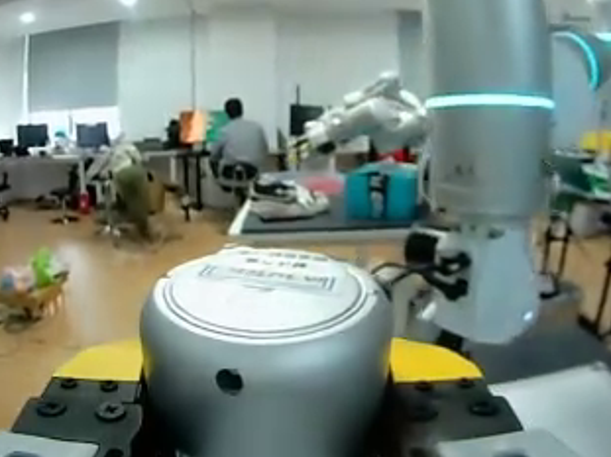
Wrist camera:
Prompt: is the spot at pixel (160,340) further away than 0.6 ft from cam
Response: No

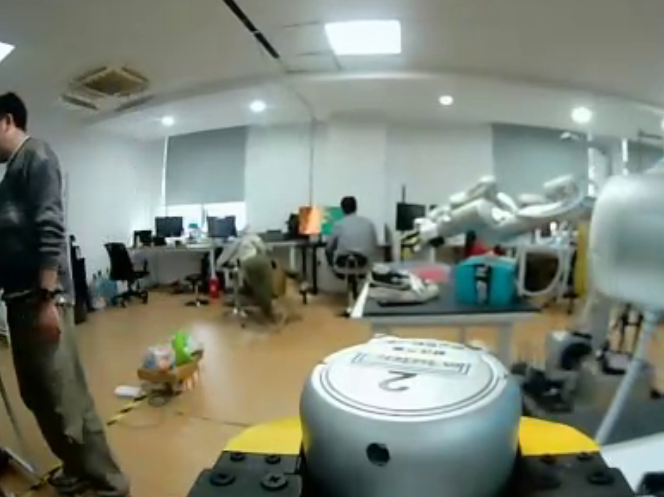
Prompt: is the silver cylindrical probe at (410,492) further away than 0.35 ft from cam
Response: No

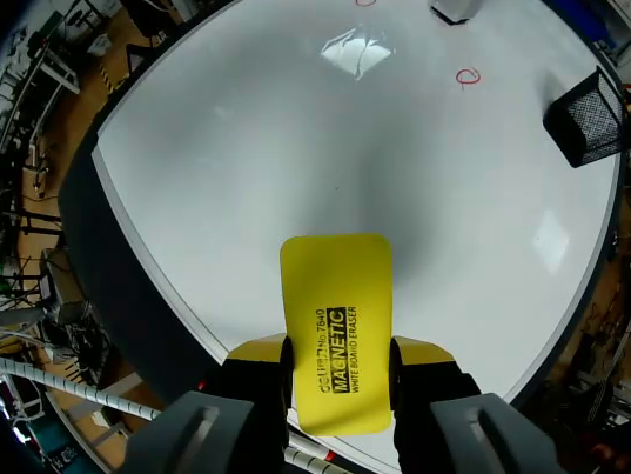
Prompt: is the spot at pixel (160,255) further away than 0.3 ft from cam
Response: Yes

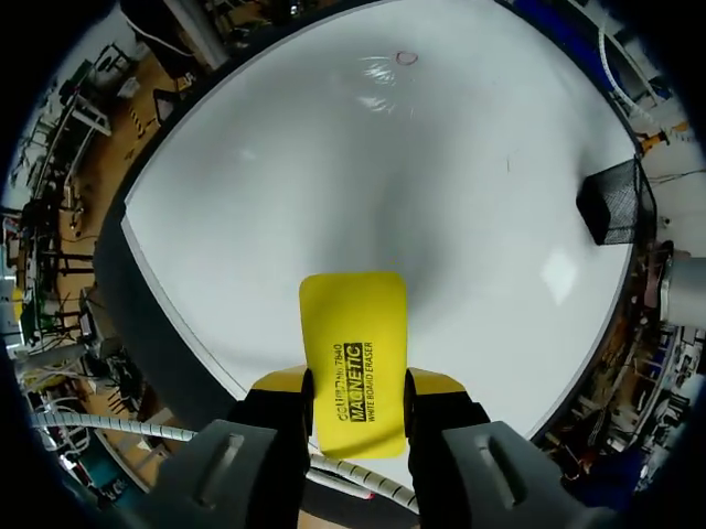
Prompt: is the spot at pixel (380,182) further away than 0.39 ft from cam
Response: Yes

